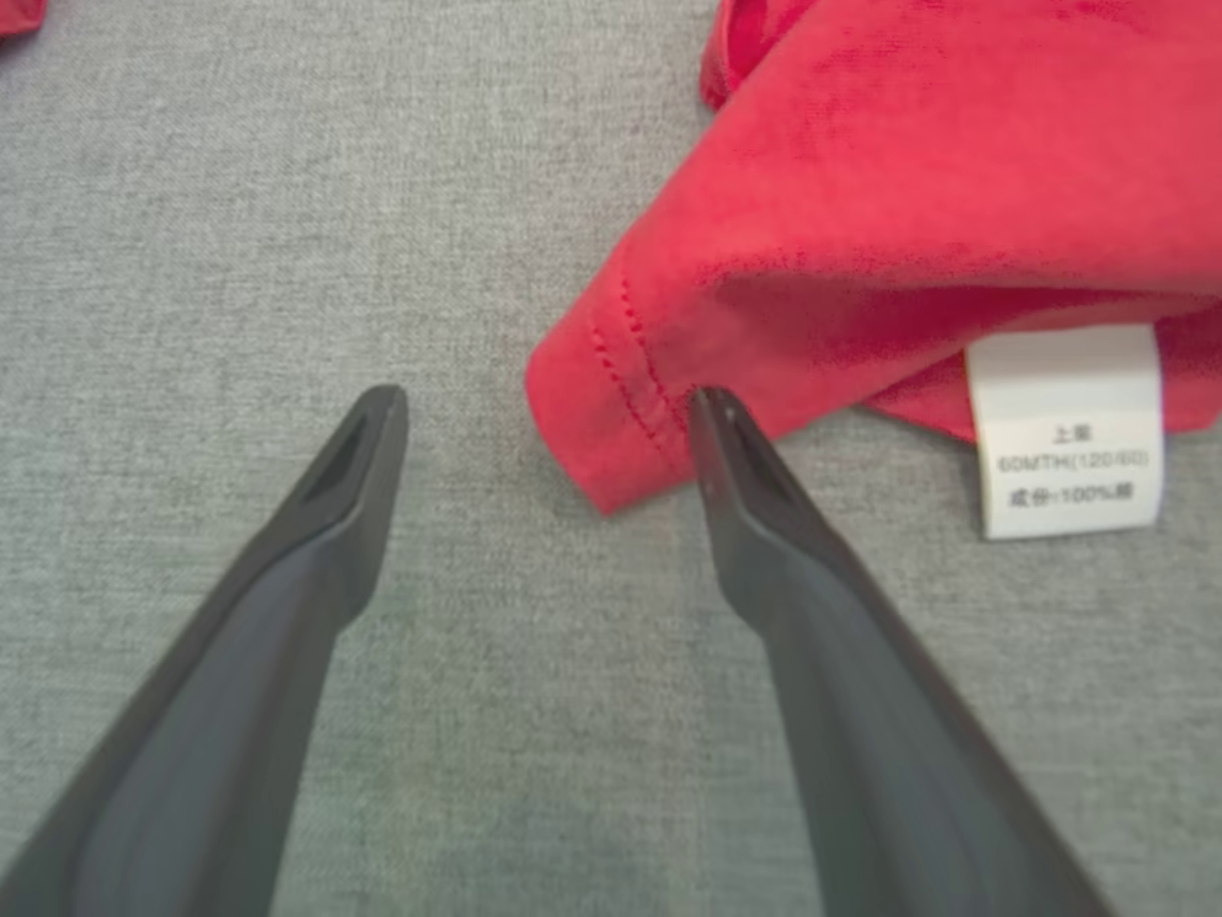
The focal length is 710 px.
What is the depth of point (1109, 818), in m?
0.097
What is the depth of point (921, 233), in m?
0.086
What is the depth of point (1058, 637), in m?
0.104
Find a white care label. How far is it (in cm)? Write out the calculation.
Location: (1064, 432)
Edge pixels: (976, 440), (1162, 422)
Apparent size = √((1162 − 976)² + (440 − 422)²) = 187 px
True size ≈ 2.8 cm
Distance = focal length × true size ÷ apparent size = 710 × 2.8 ÷ 187 = 10.6 cm
